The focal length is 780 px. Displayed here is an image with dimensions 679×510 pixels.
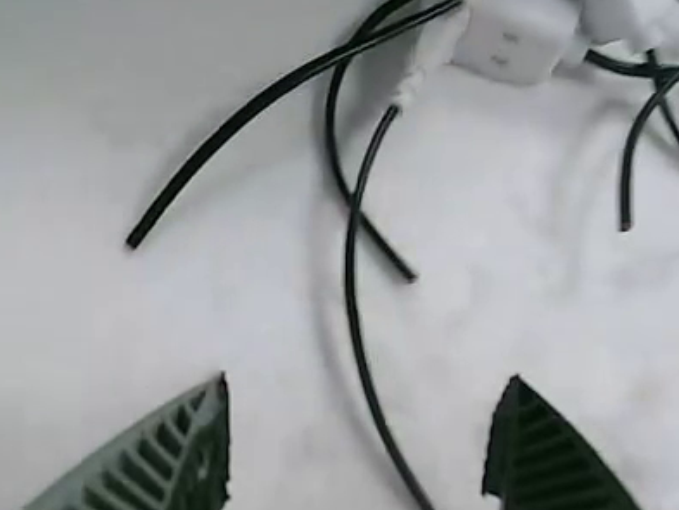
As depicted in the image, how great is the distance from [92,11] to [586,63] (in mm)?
155

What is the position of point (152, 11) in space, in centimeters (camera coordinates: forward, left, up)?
(24.2, 5.8, 7.7)

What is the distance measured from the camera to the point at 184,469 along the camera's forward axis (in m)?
0.107

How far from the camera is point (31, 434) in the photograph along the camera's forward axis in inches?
7.82

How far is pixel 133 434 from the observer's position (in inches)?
4.35

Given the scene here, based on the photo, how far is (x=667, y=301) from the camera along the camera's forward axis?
0.232 metres

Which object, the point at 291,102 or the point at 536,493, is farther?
the point at 291,102

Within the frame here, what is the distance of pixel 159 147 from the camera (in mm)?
228

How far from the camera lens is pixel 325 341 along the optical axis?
0.709ft

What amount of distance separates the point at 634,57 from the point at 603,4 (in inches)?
0.89

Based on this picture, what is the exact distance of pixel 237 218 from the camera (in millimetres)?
224

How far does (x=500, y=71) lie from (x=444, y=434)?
11.1cm

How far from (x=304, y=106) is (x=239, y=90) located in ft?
0.068

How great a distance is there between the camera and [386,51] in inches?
9.79

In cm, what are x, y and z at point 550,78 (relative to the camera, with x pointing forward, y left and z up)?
(25.0, -6.4, 5.4)

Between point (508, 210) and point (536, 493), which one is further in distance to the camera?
point (508, 210)

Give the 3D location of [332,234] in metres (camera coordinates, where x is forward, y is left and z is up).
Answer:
(0.226, 0.002, 0.006)

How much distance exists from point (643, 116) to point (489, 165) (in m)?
0.049

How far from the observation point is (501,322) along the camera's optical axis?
22.4cm

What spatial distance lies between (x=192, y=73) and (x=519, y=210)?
106mm
